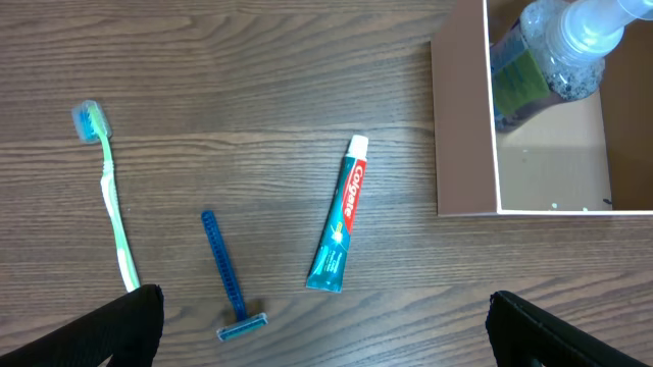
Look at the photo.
If someone said the camera shows the blue razor near x=248, y=324 on the gripper's left, would you agree or disagree?
agree
Scanning the image left to right, which of the bottle near x=547, y=62 or the blue razor near x=248, y=324 would the arm reach last?
the bottle
Which of the toothpaste tube near x=324, y=276 or the green toothbrush near x=94, y=130 has the larger y coordinate if y increases downward in the image?
the toothpaste tube
Compared with the right side of the image, does the left side show more or less of the bottle near x=547, y=62?
less
From the camera's view, can you rule out the toothpaste tube near x=324, y=276 being to the left of the green toothbrush near x=94, y=130?
yes
If this photo were placed immediately to the right of another photo, would the green toothbrush near x=94, y=130 be closer to the join than to this photo's outer edge?
yes
